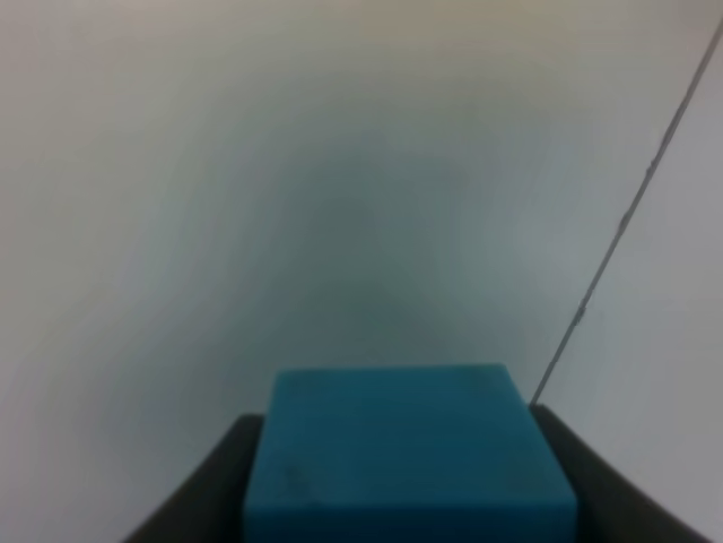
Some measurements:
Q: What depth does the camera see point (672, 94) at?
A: 227 mm or so.
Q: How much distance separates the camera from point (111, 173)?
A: Maybe 197 mm.
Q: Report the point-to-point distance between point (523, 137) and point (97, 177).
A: ~131 mm
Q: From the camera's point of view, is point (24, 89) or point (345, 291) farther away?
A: It would be point (345, 291).
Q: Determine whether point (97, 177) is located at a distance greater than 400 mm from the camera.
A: No
